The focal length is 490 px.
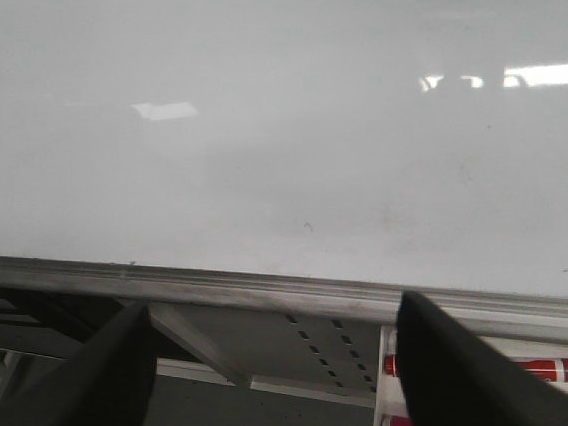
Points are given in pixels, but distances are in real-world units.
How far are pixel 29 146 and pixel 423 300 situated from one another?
0.798 feet

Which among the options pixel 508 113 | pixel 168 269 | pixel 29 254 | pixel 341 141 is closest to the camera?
pixel 508 113

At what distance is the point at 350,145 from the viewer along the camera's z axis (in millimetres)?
208

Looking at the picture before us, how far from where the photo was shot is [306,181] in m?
0.221

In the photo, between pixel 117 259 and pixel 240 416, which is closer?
pixel 117 259

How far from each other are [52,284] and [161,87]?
143 millimetres

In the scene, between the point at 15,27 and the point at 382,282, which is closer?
the point at 382,282

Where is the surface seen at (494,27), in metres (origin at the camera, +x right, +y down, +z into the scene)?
(0.075, -0.066, 0.176)

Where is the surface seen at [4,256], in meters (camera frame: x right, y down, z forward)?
(-0.175, 0.027, 0.307)

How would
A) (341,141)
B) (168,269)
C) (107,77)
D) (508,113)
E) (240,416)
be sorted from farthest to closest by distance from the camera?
(240,416), (168,269), (107,77), (341,141), (508,113)

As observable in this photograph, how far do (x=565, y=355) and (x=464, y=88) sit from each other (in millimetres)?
115

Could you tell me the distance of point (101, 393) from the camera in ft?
0.270

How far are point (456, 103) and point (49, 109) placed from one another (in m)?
0.204

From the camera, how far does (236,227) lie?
0.793 feet

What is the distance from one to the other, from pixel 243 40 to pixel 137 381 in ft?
0.509

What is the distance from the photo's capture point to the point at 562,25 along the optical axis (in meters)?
0.168

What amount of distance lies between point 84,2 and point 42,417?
0.215m

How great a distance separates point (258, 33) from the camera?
0.206 metres

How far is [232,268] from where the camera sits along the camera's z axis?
250 millimetres

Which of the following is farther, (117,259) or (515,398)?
(117,259)

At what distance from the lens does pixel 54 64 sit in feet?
0.816

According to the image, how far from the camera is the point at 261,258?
242 millimetres

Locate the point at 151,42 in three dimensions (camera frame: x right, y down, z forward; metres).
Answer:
(-0.062, -0.079, 0.226)
